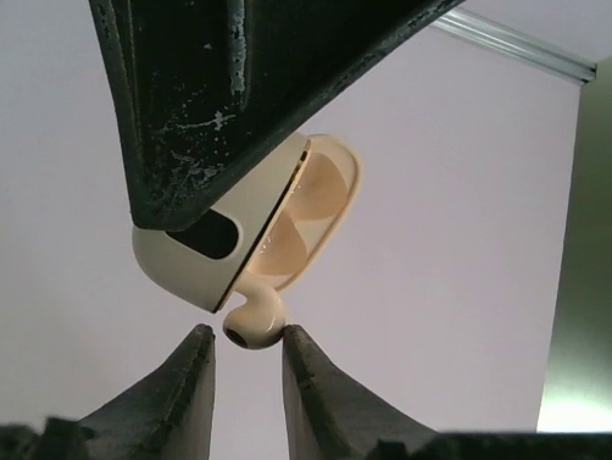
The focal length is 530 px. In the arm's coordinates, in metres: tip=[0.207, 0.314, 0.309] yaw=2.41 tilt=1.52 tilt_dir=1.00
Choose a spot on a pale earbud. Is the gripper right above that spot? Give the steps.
Pale earbud: pixel (255, 322)
Spot straight below the gripper: left of the picture
Gap right in the picture: about 0.009 m
Gap up in the picture: about 0.005 m
Picture right, in the arm's axes = (cos(yaw), sin(yaw)) = (cos(2.41), sin(2.41)) = (-0.744, 0.668)
Picture up, in the arm's axes = (-sin(yaw), cos(yaw)) = (-0.668, -0.744)
Move = gap right * picture right + gap up * picture up = 0.009 * (-0.744, 0.668) + 0.005 * (-0.668, -0.744) = (-0.010, 0.002) m
Goal = tip + move = (0.207, 0.314) + (-0.010, 0.002) = (0.197, 0.316) m
Length of the move = sqrt((-0.010)^2 + 0.002^2) = 0.010 m
Lined up (within 0.02 m)? 0.010 < 0.02, so yes
